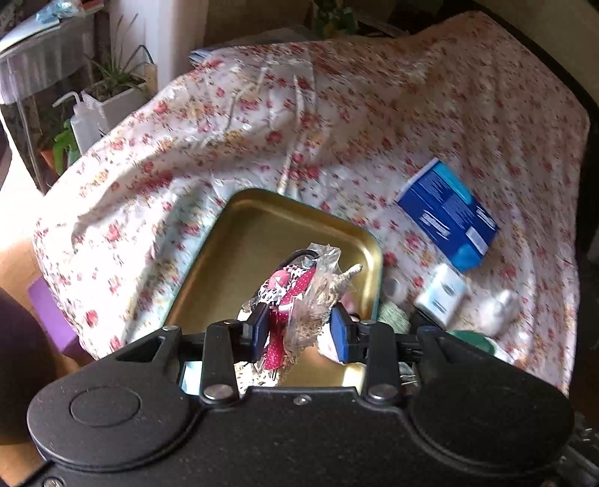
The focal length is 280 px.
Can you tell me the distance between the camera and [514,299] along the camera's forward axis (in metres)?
0.346

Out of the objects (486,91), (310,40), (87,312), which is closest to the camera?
(87,312)

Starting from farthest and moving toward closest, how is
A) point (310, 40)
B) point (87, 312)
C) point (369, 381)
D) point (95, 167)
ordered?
point (310, 40), point (95, 167), point (87, 312), point (369, 381)

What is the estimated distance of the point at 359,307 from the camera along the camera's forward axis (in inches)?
12.61

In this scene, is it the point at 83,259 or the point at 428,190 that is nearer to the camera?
the point at 83,259

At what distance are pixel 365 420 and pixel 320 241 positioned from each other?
0.309m

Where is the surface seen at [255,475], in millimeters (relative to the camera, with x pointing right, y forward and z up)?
(-9, 37, -42)

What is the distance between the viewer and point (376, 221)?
0.395 meters

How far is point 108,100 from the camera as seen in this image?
16.09 inches

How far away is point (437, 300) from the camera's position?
338 millimetres

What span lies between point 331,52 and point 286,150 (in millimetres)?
275

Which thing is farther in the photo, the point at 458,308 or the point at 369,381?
the point at 458,308

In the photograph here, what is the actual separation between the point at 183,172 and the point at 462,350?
381 millimetres

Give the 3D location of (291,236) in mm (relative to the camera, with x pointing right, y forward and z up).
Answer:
(-15, 352, 10)

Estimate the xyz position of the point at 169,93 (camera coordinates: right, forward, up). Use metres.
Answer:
(-0.204, 0.347, 0.231)

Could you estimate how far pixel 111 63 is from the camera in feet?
1.496

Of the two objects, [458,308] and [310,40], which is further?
[310,40]

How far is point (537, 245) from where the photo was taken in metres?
0.481

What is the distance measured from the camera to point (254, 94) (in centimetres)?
35.7

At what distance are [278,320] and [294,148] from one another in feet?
1.042

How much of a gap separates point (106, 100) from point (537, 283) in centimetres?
95.5

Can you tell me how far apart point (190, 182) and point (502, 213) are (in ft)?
1.969

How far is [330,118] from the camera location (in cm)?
38.8
